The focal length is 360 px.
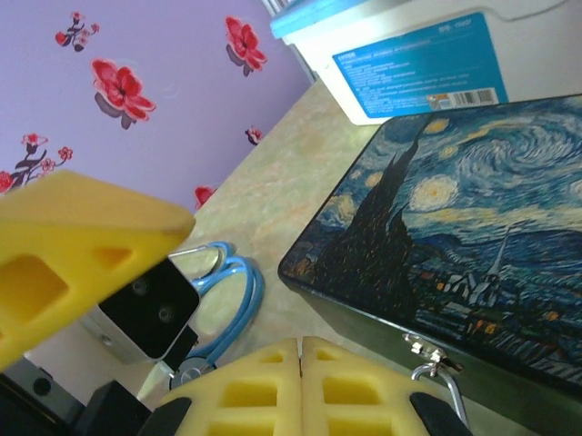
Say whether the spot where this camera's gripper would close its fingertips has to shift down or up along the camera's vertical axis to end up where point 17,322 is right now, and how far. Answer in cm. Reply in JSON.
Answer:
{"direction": "up", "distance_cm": 1.9}

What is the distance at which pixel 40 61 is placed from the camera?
0.539 meters

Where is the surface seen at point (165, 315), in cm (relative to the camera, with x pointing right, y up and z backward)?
(-6.0, -4.5, -16.4)

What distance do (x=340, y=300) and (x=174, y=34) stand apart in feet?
2.120

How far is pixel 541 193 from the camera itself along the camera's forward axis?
17.9 centimetres

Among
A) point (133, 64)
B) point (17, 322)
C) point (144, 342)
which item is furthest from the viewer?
point (133, 64)

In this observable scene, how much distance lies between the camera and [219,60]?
0.714m

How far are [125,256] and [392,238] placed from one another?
177 millimetres

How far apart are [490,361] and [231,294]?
314 millimetres

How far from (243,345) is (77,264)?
0.310 m

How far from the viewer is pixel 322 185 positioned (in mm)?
465

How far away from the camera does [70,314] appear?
6.2 centimetres

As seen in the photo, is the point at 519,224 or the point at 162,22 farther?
the point at 162,22

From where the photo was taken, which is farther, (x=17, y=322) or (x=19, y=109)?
(x=19, y=109)

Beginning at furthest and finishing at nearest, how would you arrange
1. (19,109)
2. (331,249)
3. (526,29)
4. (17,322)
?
(19,109) → (526,29) → (331,249) → (17,322)

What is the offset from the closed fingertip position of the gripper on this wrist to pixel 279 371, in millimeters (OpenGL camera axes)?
(-5, 5, 20)

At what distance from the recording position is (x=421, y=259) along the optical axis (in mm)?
195

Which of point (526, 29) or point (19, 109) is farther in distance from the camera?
point (19, 109)

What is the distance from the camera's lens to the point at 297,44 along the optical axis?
435 mm

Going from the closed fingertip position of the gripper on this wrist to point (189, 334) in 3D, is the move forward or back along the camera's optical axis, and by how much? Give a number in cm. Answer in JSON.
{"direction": "forward", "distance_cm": 8.2}

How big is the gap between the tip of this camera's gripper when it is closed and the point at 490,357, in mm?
95

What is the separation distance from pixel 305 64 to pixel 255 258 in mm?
577

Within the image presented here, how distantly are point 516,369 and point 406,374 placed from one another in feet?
0.390

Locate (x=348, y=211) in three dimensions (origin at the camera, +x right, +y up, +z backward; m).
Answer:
(0.040, 0.005, -0.259)

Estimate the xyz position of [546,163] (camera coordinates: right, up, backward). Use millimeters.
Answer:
(138, 30, -190)

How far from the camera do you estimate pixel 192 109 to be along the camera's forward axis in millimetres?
693

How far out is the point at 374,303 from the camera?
19.2 centimetres
